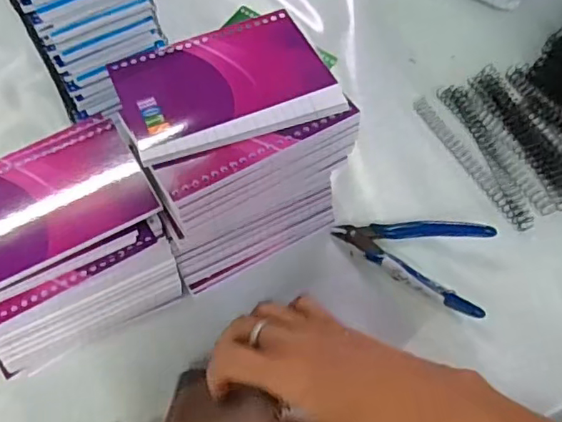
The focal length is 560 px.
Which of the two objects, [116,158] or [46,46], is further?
[46,46]

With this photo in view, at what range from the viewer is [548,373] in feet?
1.331

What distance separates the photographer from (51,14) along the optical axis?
40.6 cm

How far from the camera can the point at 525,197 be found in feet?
1.567

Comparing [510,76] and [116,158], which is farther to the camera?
[510,76]

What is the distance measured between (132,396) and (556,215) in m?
0.362

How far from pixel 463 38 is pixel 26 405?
20.73 inches

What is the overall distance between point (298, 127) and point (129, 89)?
10.9cm

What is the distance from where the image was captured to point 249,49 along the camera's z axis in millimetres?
371

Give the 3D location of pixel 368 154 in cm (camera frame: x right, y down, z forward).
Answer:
(7.8, -5.1, 50.7)

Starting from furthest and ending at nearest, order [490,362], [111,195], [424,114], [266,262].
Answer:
[424,114]
[266,262]
[490,362]
[111,195]

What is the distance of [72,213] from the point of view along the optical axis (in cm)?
32.8

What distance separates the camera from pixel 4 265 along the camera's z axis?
0.311 m

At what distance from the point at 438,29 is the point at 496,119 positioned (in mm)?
138

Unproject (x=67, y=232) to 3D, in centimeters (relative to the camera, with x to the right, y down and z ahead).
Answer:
(-12.5, 1.3, 32.4)

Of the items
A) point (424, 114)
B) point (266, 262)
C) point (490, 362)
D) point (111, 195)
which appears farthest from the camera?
point (424, 114)

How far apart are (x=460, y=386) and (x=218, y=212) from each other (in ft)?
0.559

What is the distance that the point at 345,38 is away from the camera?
0.591 m

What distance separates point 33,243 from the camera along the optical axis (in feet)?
1.041

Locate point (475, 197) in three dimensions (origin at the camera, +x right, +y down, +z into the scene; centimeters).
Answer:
(16.2, -1.1, 48.0)

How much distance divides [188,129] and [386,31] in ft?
1.131

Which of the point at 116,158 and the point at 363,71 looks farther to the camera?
the point at 363,71

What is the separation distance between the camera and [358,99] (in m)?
0.544
